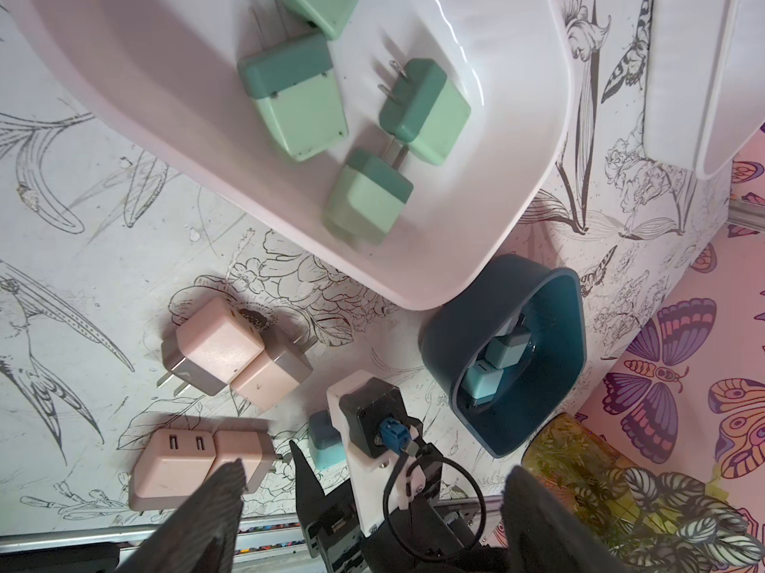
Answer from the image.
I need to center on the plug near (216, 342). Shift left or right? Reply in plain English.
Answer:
To center on the plug near (216, 342), the arm must translate left.
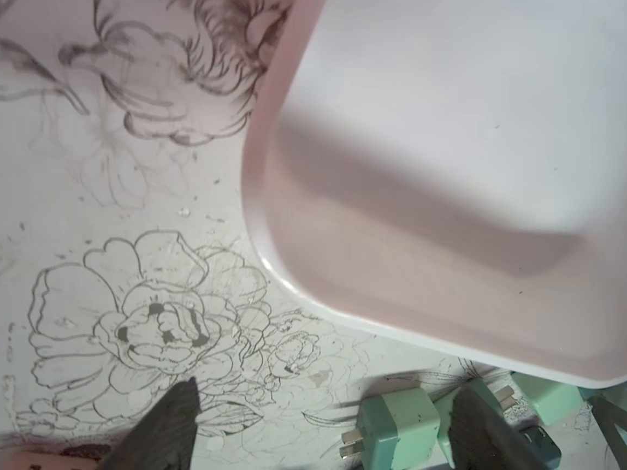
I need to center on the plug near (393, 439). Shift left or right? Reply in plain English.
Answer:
To center on the plug near (393, 439), the arm must translate right.
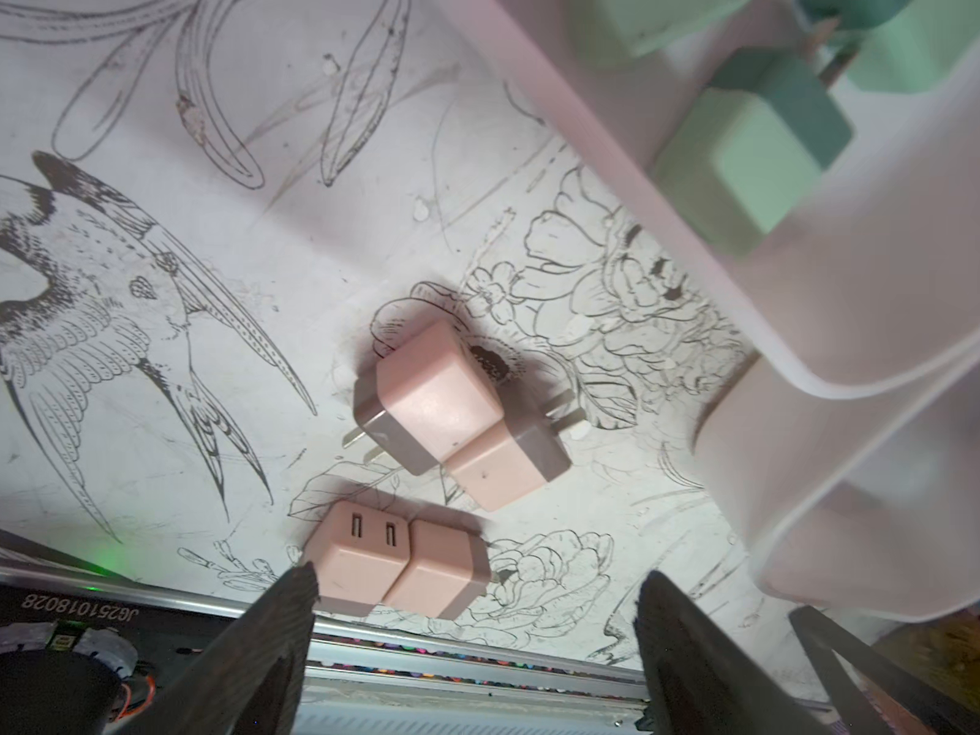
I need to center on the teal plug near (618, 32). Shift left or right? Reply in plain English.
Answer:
To center on the teal plug near (618, 32), the arm must translate right.
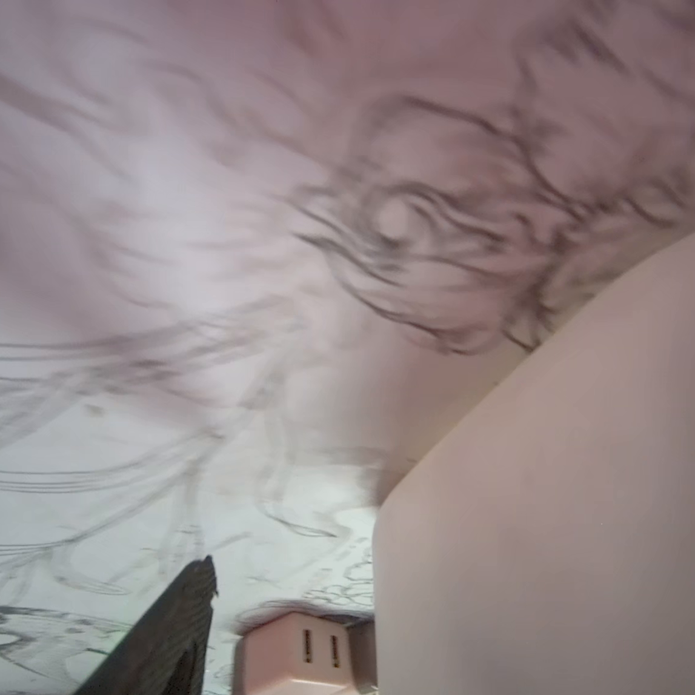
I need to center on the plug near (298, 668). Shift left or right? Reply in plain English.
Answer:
To center on the plug near (298, 668), the arm must translate left.
